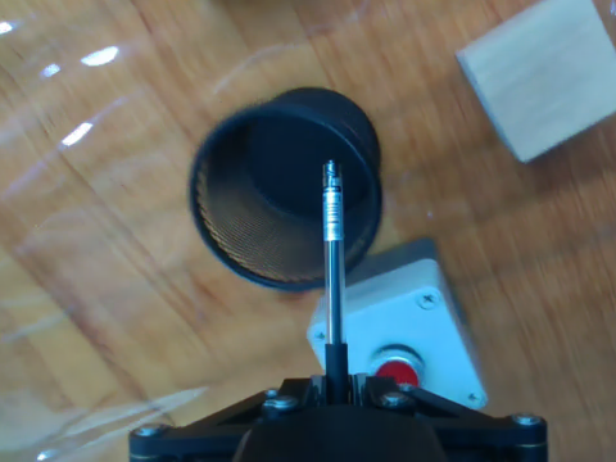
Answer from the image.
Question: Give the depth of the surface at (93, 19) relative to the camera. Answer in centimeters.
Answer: 34.5 centimeters.

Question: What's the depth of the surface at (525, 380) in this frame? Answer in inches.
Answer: 15.0 inches.

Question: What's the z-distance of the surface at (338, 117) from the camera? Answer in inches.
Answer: 10.7 inches.

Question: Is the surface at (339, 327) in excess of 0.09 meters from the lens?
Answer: Yes.

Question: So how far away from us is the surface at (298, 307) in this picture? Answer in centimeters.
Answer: 38.9 centimeters.

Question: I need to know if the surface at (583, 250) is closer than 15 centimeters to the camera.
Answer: No.

